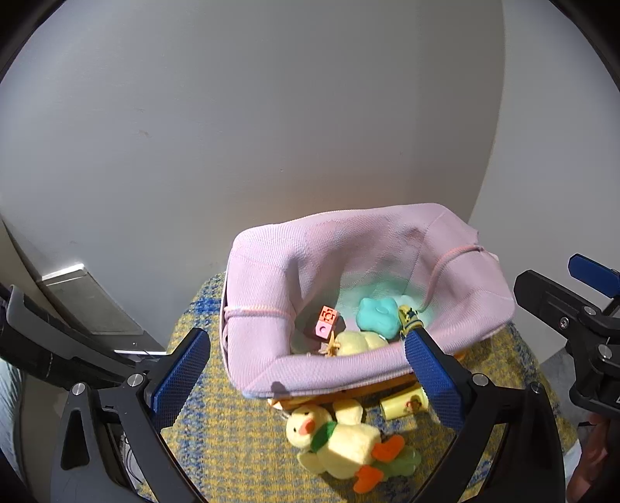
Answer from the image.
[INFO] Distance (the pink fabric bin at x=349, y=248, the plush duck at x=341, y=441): 22.5 centimetres
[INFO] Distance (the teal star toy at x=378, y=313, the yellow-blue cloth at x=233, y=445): 27.1 centimetres
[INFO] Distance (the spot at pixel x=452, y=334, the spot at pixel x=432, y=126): 27.6 centimetres
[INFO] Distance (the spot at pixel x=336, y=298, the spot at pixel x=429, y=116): 29.7 centimetres
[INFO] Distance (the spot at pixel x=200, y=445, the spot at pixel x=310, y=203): 40.6 centimetres
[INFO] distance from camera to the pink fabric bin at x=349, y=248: 29.3 centimetres
